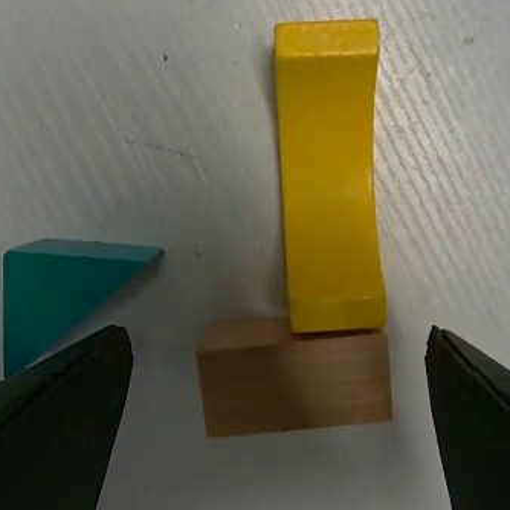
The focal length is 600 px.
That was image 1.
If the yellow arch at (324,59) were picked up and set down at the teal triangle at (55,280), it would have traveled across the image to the left.
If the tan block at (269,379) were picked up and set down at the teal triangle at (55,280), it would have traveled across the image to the left.
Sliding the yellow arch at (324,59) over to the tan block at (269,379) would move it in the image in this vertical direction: down.
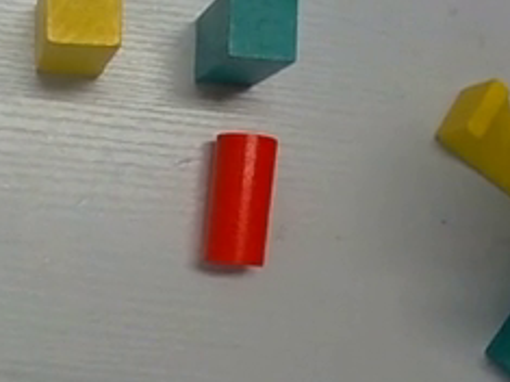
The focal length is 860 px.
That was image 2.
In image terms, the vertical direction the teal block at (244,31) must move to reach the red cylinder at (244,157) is down.
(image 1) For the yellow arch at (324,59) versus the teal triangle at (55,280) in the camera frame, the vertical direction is up.
